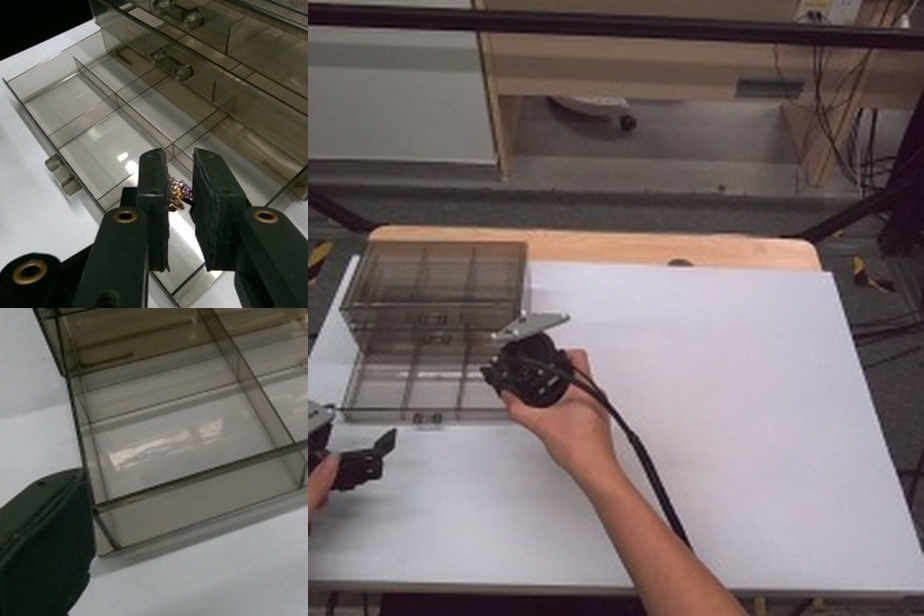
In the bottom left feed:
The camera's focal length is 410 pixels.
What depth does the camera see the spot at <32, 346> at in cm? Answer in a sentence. The spot at <32, 346> sits about 24.1 centimeters away.
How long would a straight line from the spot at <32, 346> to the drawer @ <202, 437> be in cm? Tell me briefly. Somewhere around 12.2 centimeters.
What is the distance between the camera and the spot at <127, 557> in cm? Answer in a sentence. The camera is 14.8 centimeters from the spot at <127, 557>.
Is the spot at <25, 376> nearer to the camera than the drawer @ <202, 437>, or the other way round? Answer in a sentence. That's the drawer @ <202, 437>.
